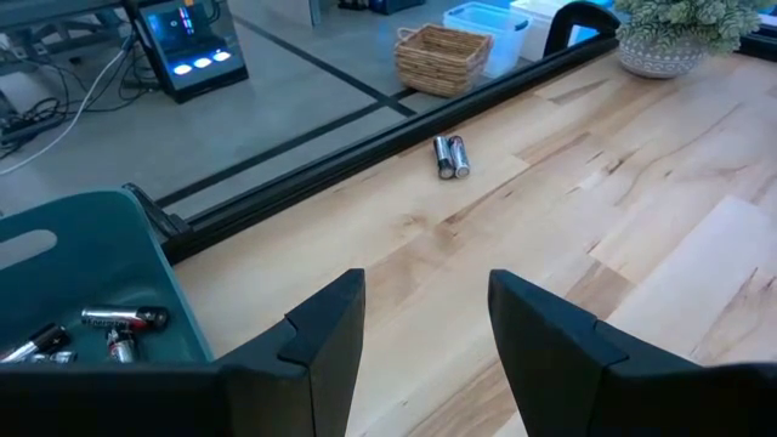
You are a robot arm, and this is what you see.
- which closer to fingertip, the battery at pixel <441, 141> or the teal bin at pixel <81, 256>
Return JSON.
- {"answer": "teal bin"}
